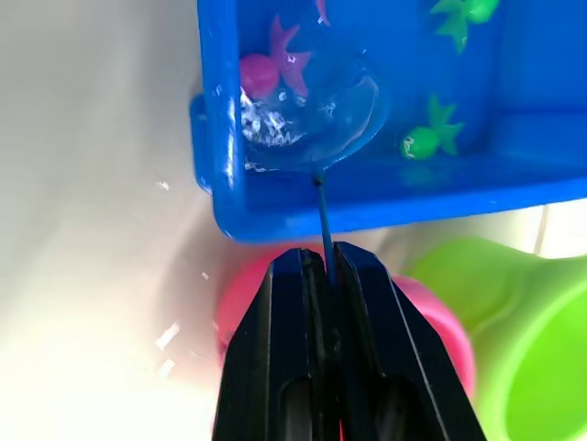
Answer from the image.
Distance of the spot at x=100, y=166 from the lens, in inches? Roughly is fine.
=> Roughly 6 inches.
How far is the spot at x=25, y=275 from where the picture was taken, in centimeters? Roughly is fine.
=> Roughly 16 centimeters.
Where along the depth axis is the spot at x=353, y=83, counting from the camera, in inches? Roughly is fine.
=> Roughly 7 inches.
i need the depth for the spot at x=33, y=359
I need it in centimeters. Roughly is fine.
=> Roughly 17 centimeters.
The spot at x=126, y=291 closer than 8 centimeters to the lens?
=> No.
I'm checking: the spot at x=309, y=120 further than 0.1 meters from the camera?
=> Yes.
